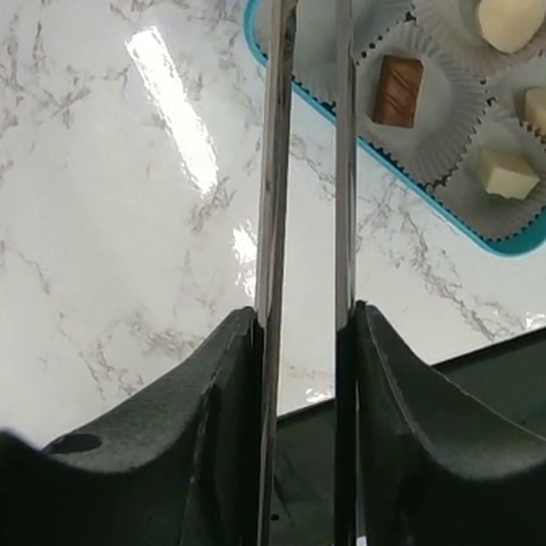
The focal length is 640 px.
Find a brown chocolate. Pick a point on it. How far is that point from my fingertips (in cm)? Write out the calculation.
Where the fingertips would meet: at (302, 321), depth ≈ 14.9 cm
Brown chocolate: at (402, 73), depth ≈ 32.0 cm
Forward = object depth − fingertip depth = 32.0 − 14.9 = 17.1 cm
Right of the fingertips ≈ 4.9 cm
Down from the fingertips ≈ -10.4 cm
Distance = √(forward² + right² + down²) = √(17.1² + 4.9² + (-10.4)²) = 20.6 cm
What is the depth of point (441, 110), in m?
0.339
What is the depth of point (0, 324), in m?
0.385
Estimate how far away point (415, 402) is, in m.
0.089
